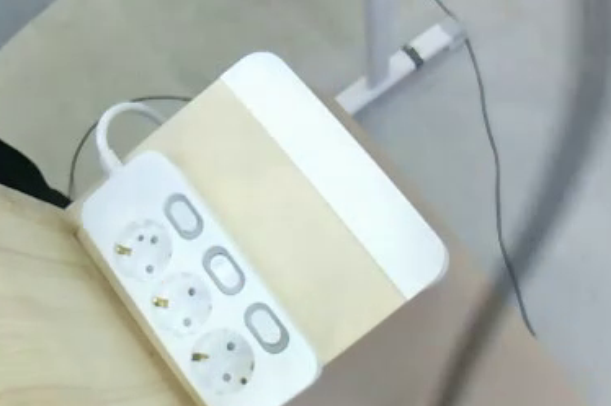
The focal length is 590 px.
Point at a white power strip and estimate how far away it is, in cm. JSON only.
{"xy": [224, 333], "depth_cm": 34.2}
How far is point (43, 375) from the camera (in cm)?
23.6
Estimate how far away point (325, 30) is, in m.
1.38
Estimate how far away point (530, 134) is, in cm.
125.6
